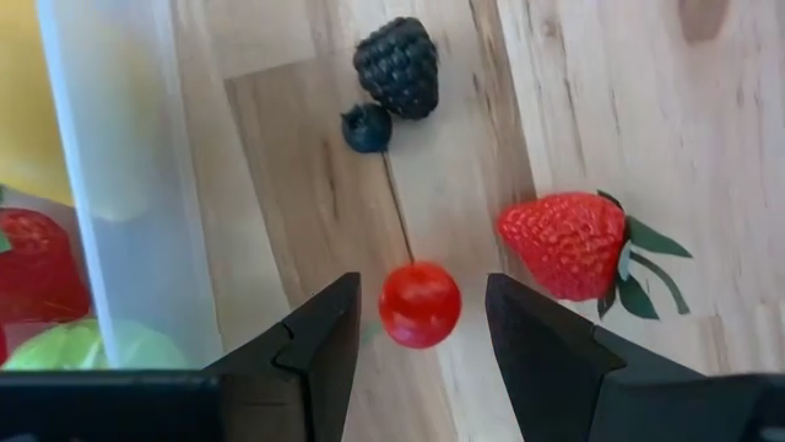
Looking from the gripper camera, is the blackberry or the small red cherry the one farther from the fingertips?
blackberry
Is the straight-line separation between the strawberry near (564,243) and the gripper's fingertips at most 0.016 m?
nope
